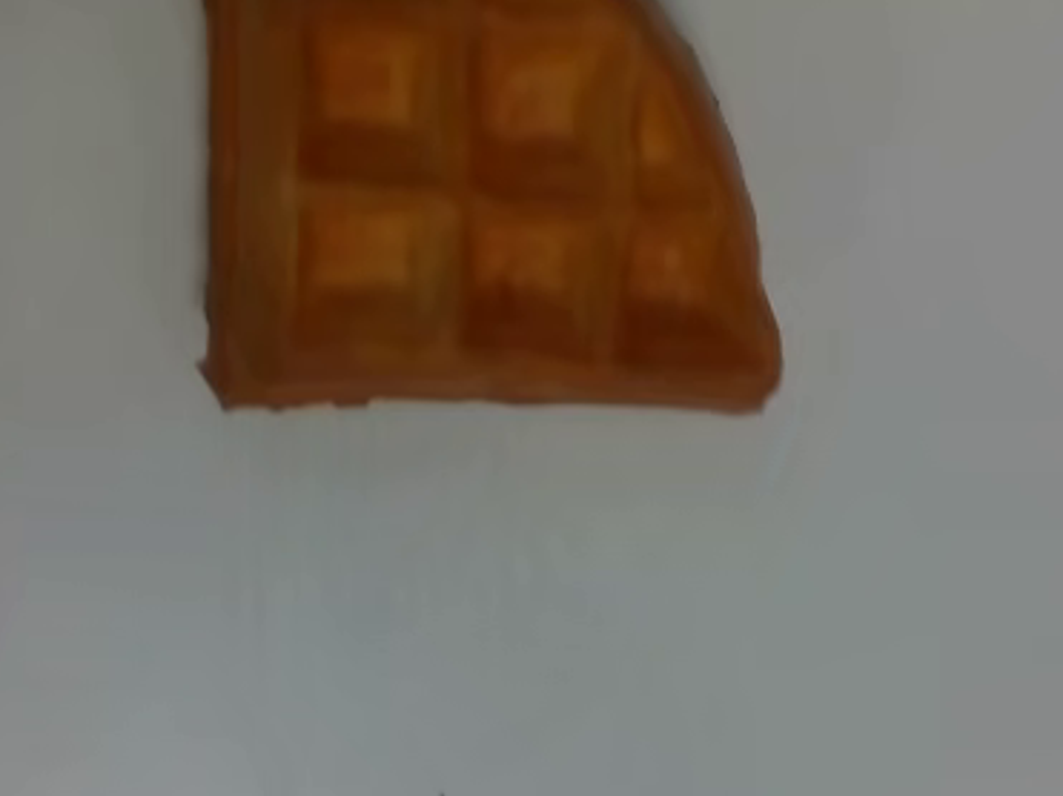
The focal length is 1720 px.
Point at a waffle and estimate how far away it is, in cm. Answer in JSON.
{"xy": [479, 199], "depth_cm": 23.8}
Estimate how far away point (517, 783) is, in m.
0.296
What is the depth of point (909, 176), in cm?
28.5
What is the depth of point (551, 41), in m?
0.233
